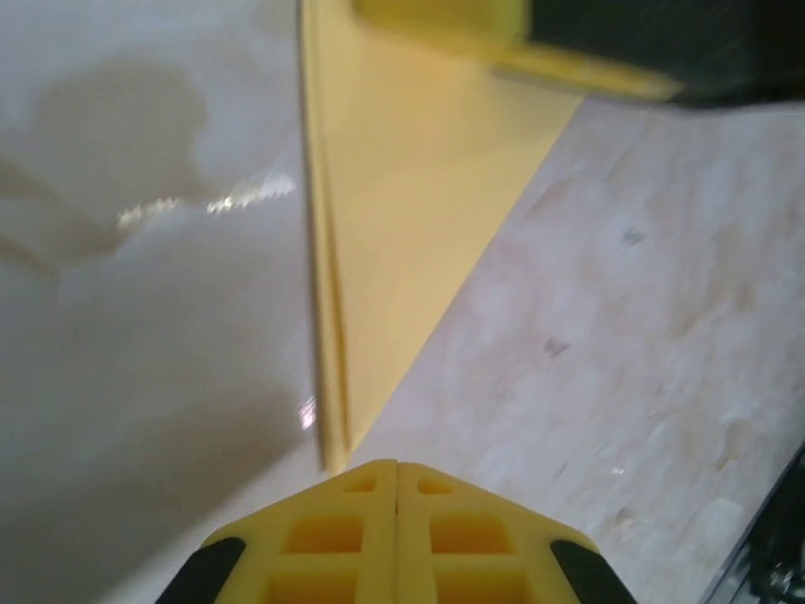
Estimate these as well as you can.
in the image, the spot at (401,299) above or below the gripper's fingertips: above
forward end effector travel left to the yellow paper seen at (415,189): 5 centimetres
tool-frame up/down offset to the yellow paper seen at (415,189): up: 5 centimetres
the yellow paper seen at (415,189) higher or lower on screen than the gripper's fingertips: higher
